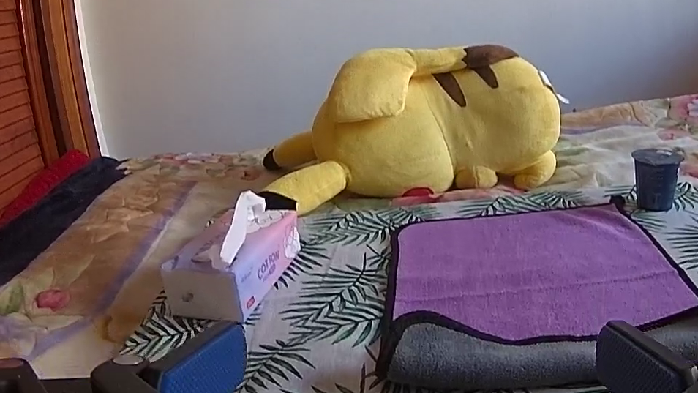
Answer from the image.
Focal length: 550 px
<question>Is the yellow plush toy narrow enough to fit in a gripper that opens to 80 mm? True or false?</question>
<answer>False</answer>
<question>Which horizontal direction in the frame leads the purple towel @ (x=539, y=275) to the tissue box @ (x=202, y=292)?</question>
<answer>Left</answer>
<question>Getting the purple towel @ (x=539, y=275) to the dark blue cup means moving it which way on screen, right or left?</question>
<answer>Right</answer>
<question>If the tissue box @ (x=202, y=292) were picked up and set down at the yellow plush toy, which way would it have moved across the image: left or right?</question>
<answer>Right</answer>
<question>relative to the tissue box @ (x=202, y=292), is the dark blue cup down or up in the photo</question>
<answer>Up</answer>
